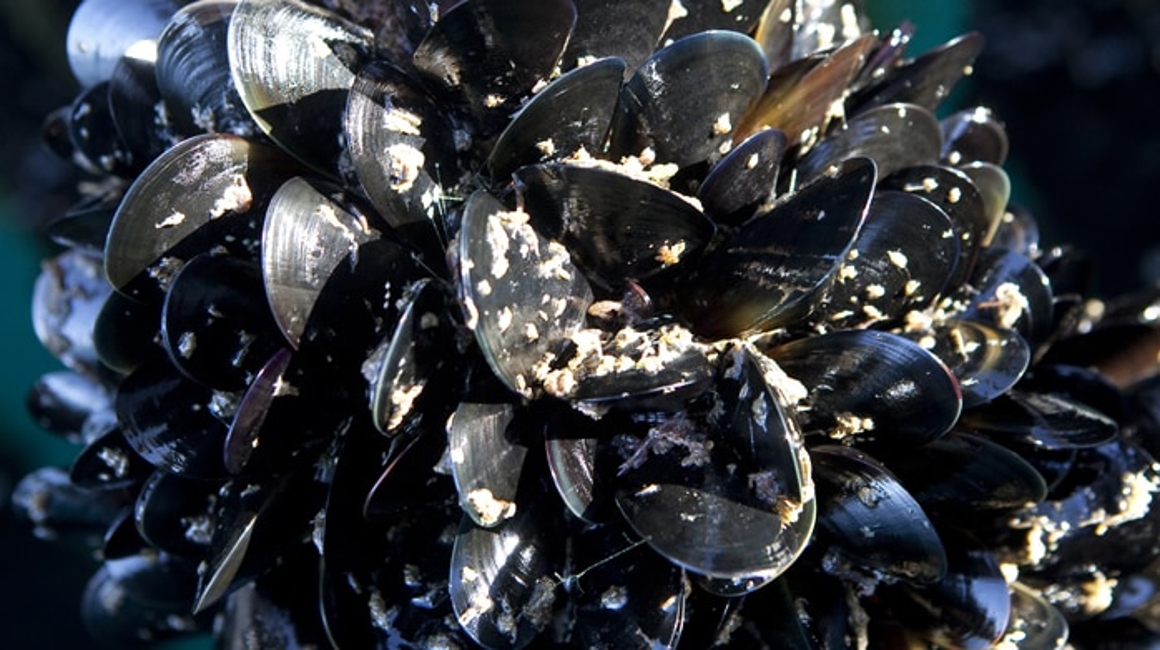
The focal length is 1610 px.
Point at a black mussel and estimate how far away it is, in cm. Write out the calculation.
Position in the image: (722, 481)
Endpoints: (708, 576), (742, 348)
Span in the image = sqrt((742 - 708)**2 + (576 - 348)**2) = 231 px
Physical span ~ 5.5 cm
Depth = focal length * physical span / span in the image = 1610 * 5.5 / 231 = 38.3 cm
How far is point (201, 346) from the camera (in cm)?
41.0
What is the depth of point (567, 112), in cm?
39.1
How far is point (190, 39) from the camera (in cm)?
43.0
